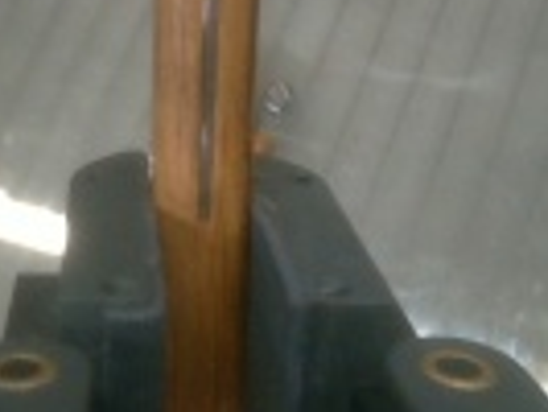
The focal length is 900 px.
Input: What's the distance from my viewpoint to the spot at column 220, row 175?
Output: 89 mm
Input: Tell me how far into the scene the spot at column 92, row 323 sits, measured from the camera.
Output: 71 mm
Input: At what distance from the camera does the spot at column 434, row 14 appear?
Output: 212 mm
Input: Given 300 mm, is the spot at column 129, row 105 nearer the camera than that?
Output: yes
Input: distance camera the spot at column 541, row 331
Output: 189 mm
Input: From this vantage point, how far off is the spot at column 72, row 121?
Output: 196 mm
